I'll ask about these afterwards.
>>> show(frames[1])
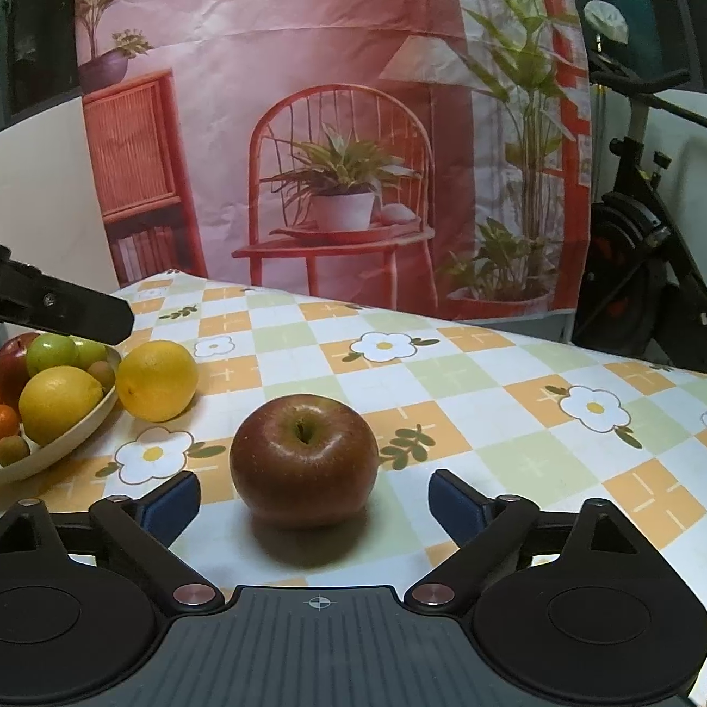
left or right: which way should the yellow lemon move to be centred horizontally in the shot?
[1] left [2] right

[2]

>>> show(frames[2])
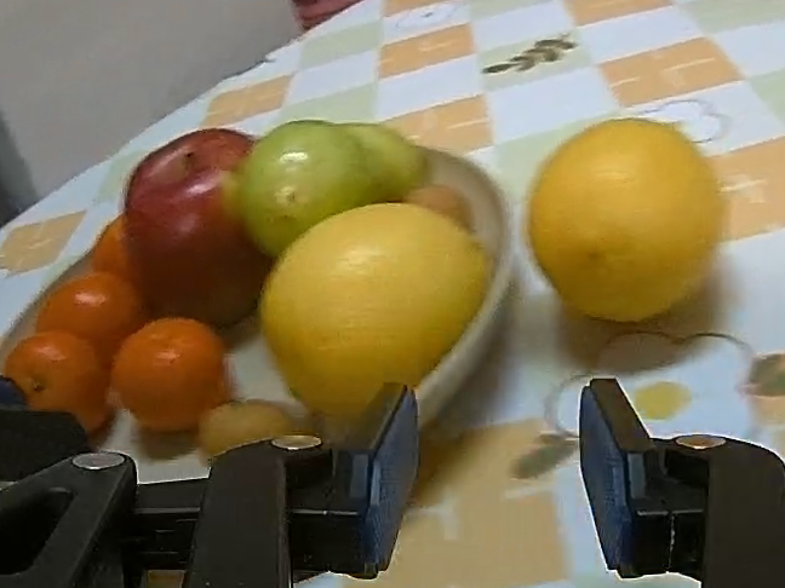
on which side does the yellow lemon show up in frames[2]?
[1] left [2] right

[2]

